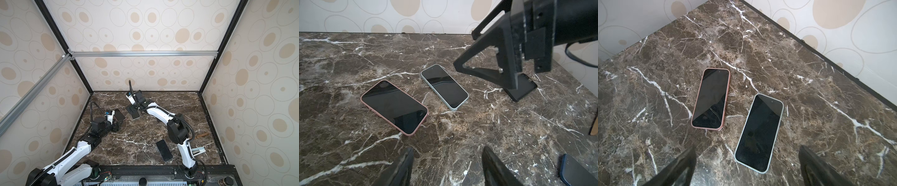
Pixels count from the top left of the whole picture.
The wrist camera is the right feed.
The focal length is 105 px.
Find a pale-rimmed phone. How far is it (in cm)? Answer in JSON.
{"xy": [759, 132], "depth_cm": 23.3}
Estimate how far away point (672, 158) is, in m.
0.225
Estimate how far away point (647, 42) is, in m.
0.341
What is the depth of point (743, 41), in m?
0.337
